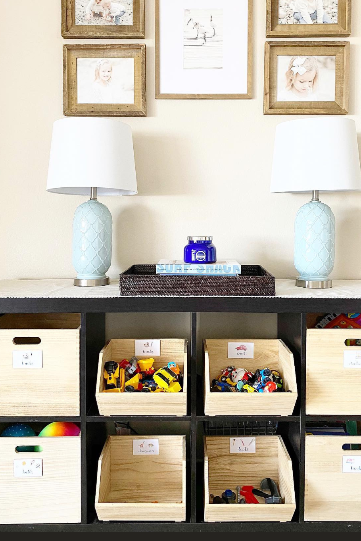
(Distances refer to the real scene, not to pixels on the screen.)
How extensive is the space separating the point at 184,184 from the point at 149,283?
0.54 meters

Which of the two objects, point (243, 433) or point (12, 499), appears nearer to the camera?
point (12, 499)

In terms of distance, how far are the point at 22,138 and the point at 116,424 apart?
1.18 metres

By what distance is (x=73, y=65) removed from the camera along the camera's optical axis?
1780mm

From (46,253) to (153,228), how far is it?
1.44ft

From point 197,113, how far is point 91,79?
1.43 ft

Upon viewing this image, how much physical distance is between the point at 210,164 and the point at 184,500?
3.89ft

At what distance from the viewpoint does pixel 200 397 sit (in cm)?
155

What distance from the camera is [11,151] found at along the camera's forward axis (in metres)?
1.84

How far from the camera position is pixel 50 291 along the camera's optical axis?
1.55 metres

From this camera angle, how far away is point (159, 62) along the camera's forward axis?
178cm

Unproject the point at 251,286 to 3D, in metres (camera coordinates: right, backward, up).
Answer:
(0.22, -1.47, -0.05)

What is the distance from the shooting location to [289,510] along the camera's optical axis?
1.43 metres

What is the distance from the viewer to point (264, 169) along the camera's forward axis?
1.82m

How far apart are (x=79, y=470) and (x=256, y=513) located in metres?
0.56

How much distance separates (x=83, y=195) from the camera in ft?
5.82

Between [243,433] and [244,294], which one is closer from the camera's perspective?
[244,294]

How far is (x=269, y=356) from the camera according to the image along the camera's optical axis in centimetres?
172

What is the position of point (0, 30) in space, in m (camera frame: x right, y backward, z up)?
(-0.71, -1.79, 0.95)

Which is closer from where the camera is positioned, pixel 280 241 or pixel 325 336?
pixel 325 336

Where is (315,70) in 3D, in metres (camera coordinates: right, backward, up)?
(0.53, -1.76, 0.78)
